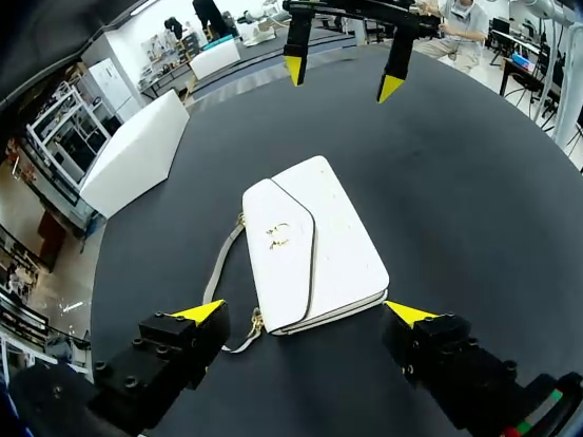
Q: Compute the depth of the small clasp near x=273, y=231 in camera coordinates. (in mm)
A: 261 millimetres.
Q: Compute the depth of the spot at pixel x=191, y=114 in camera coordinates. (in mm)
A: 786 millimetres.
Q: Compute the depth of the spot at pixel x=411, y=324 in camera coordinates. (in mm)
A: 71 millimetres.
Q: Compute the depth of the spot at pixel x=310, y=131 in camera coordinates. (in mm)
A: 450 millimetres.
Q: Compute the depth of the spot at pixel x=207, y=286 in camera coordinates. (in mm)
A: 306 millimetres.
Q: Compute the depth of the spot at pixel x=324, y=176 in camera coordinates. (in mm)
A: 286 millimetres.
